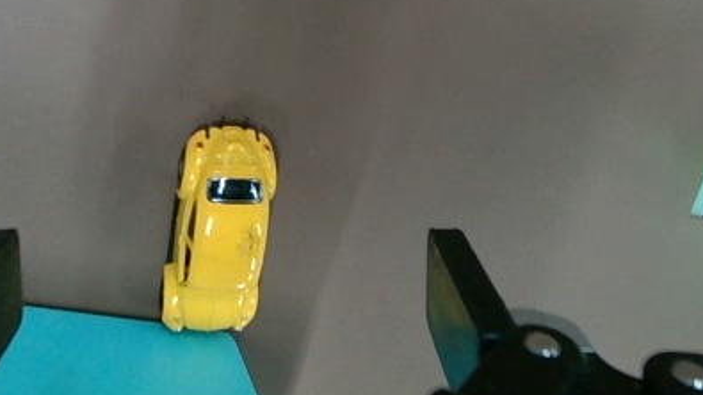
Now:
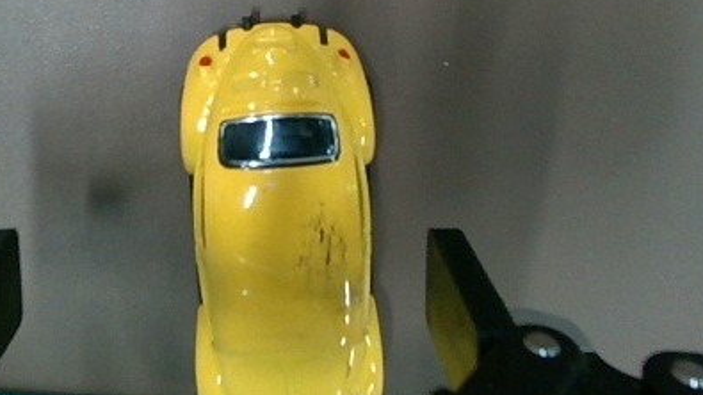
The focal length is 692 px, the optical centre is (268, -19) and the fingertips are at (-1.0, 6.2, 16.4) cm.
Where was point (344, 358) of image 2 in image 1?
[243, 294]
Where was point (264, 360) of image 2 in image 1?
[204, 292]
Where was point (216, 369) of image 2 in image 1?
[176, 294]
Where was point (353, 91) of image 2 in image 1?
[270, 168]
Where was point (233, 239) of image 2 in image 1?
[210, 234]
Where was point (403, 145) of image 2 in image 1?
[285, 192]
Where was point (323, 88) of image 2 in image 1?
[257, 166]
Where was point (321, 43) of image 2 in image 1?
[256, 140]
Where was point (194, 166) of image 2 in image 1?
[187, 196]
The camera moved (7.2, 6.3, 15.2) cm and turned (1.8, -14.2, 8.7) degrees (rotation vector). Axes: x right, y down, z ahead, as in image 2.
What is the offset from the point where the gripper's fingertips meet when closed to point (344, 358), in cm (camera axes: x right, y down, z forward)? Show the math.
Same point in image 1: (243, 294)
Lens distortion: small
Corrected for the turn = (243, 294) rotated by (-1.8, 14.2, -8.7) degrees = (469, 318)
Shift in x = 469 − 344 = 125 px
Pixels from centre = 469 − 268 = 201 px
Depth = (focal length × move right − pixels from centre × move ahead) / shift = (692 × 7.2 − 201 × 15.2) / 125 = (4982.4 − 3055.2) / 125 = 1927.2 / 125 = 15.4 cm
Right of the camera = (x − centre x) × depth / focal length = (344 − 268) × 15.4 / 692 = 1.7 cm
Down from the camera = (y − centre y) × depth / focal length = (358 − (-19)) × 15.4 / 692 = 8.4 cm
From the fingertips = (right, down, depth) − fingertips = (1.7, 8.4, 15.4) − (-1.0, 6.2, 16.4) = (2.7, 2.2, -1.0) cm
Is that point where the fingertips would close? no
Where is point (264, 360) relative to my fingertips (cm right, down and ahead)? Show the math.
Same point in image 1: (204, 292)
Lens distortion: small
Corrected for the turn = (204, 292) rotated by (-1.8, 14.2, -8.7) degrees = (428, 317)
Shift in x = 428 − 264 = 164 px
Pixels from centre = 428 − 268 = 160 px
Depth = (focal length × move right − pixels from centre × move ahead) / shift = (692 × 7.2 − 160 × 15.2) / 164 = (4982.4 − 2432) / 164 = 2550.4 / 164 = 15.6 cm
Right of the camera = (x − centre x) × depth / focal length = (264 − 268) × 15.6 / 692 = -0.1 cm
Down from the camera = (y − centre y) × depth / focal length = (360 − (-19)) × 15.6 / 692 = 8.5 cm
From the fingertips = (right, down, depth) − fingertips = (-0.1, 8.5, 15.6) − (-1.0, 6.2, 16.4) = (0.9, 2.3, -0.8) cm
Is that point where the fingertips would close? no
